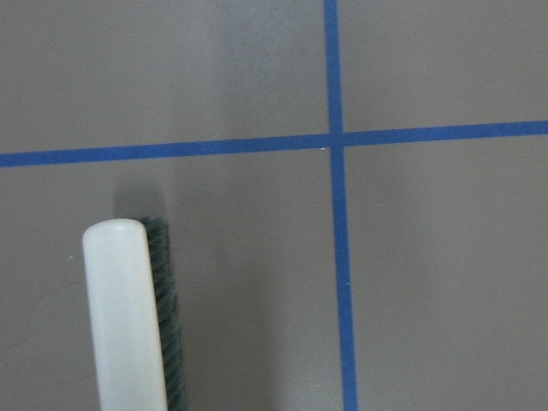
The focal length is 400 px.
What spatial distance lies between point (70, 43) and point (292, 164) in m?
0.190

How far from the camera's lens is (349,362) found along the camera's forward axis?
280 mm

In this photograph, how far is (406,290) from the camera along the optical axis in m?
0.281

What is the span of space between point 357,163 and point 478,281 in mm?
119

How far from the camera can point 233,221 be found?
11.30 inches

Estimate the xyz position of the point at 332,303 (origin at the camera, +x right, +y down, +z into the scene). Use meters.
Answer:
(0.041, 0.071, 0.282)

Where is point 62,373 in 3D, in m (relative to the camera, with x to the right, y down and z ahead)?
(-0.153, 0.123, 0.285)

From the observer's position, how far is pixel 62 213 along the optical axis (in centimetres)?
29.1

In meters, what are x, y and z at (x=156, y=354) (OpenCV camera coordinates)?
(-0.070, 0.089, 0.235)

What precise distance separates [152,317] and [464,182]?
0.752ft

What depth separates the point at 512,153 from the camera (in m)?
0.283

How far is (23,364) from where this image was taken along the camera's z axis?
0.939 ft

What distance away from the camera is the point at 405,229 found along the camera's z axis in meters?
0.283

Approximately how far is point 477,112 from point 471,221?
0.079 metres

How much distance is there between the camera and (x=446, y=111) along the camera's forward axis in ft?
0.937

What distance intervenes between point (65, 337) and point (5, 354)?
46 mm

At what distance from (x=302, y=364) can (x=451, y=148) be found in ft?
0.615

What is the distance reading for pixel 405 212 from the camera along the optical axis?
28.4 centimetres
